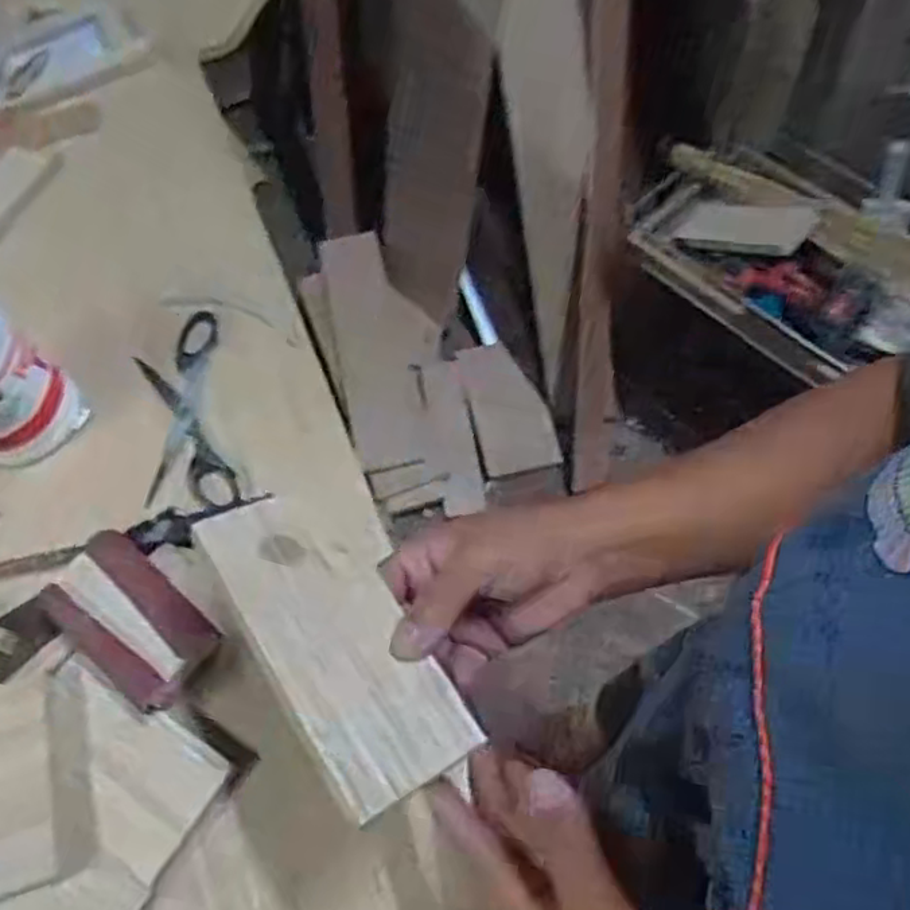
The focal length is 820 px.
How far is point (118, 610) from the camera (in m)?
0.477
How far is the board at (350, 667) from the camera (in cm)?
37.1
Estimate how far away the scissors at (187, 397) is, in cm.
57.7
